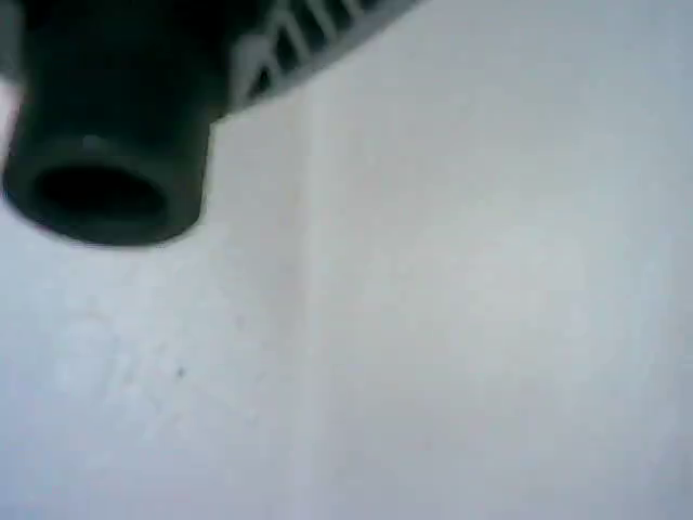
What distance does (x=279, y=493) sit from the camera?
21.8 centimetres
